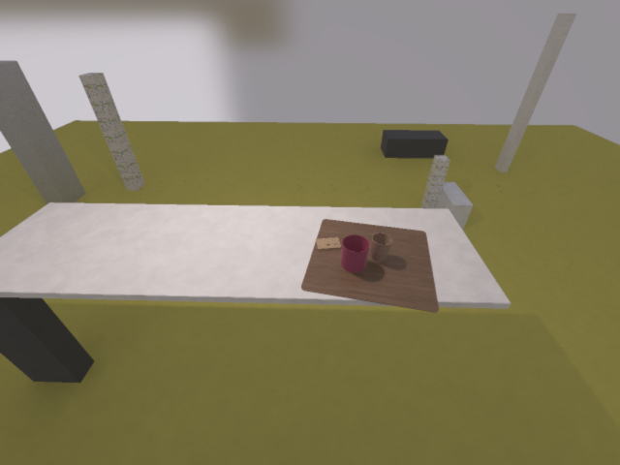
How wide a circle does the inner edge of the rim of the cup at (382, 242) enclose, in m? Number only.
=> 0.07
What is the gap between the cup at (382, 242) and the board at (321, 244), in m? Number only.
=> 0.11
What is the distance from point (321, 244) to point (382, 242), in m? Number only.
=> 0.23
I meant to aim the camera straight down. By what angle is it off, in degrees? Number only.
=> 53
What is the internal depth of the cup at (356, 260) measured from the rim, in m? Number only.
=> 0.10
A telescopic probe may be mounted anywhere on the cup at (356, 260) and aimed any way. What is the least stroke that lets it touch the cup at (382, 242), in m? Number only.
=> 0.02
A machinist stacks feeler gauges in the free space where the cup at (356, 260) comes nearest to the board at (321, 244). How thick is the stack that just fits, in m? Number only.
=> 0.05
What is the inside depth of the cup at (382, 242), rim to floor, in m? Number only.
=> 0.08
